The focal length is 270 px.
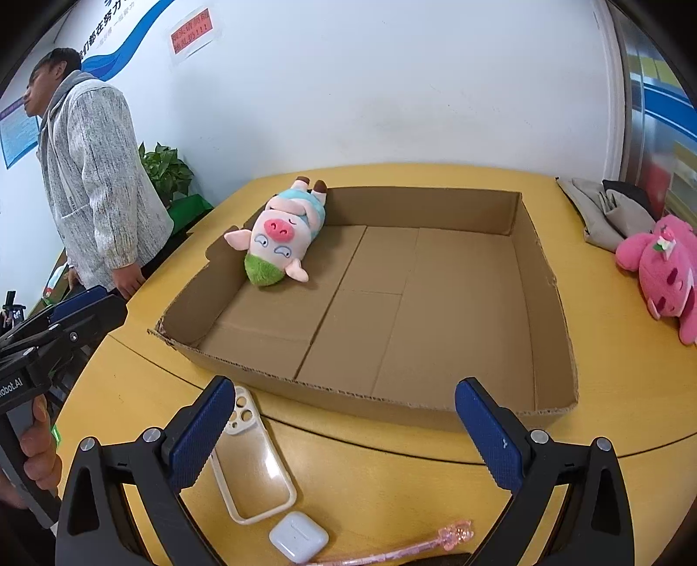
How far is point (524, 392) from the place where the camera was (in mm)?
209

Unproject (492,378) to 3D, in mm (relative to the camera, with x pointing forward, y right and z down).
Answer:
(231, 148, 79)

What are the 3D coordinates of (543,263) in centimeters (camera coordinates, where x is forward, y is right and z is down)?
(22.9, 21.5, -3.9)

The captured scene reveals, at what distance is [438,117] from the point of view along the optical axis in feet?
2.050

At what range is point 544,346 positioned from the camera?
0.208 meters

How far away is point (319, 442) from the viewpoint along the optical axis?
0.742 feet

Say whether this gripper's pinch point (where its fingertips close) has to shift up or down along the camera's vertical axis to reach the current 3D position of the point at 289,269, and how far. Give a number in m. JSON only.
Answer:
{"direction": "up", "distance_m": 0.076}

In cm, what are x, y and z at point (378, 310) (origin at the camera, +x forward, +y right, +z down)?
(32.4, 4.2, 1.4)

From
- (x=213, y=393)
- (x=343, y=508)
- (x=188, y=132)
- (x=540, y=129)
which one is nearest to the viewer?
(x=213, y=393)

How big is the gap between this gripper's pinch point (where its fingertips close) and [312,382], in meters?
0.154

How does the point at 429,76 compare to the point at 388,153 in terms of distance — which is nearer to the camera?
the point at 429,76

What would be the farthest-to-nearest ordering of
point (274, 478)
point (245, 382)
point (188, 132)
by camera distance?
1. point (188, 132)
2. point (245, 382)
3. point (274, 478)

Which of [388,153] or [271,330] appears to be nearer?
[271,330]

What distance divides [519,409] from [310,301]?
0.926 feet

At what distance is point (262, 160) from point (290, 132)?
177mm

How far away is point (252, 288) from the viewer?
40.0cm

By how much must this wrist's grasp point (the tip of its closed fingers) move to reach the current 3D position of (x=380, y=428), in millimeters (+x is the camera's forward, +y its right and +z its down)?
(94, 32, 82)

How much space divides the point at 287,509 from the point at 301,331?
20.6 centimetres

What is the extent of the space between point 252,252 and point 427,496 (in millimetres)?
338

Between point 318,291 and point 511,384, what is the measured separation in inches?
10.51

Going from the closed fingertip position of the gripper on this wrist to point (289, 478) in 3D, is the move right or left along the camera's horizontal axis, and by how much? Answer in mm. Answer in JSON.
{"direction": "left", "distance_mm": 52}

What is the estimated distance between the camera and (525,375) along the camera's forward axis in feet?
0.726

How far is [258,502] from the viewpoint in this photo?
18.8cm

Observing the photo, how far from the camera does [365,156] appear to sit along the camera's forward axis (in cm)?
79.8

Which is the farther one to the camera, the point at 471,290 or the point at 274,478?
the point at 471,290

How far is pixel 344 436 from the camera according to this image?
226 mm

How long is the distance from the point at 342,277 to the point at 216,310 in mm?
193
